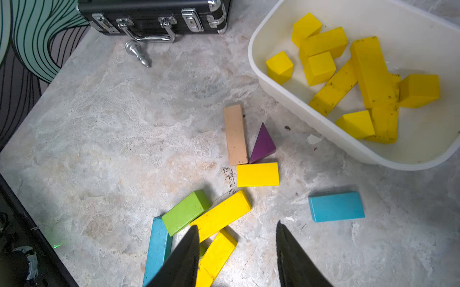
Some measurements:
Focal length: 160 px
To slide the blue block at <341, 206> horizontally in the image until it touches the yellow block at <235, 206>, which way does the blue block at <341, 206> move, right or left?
left
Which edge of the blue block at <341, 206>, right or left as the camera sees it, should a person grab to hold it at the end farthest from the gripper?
right
